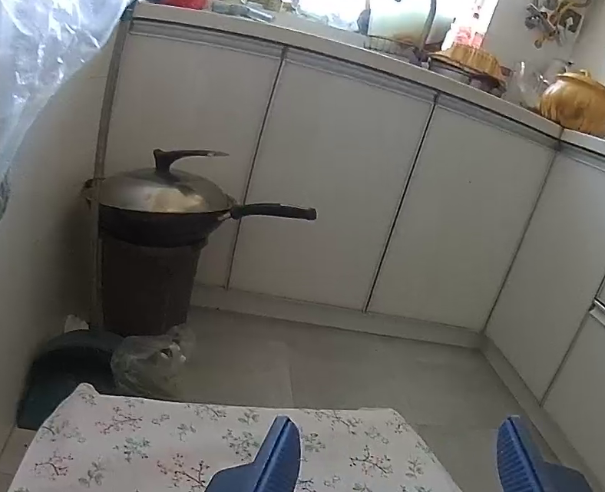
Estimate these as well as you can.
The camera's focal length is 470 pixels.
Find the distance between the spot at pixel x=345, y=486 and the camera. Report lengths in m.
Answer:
0.485 meters
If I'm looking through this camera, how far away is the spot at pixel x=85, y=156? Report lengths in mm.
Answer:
1020 millimeters
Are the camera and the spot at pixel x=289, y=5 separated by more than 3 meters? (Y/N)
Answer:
N
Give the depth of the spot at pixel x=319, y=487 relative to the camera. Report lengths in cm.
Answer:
47.6 centimeters
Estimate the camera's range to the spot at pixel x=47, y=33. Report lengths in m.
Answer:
0.215 meters
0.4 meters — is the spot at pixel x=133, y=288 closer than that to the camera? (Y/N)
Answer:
N
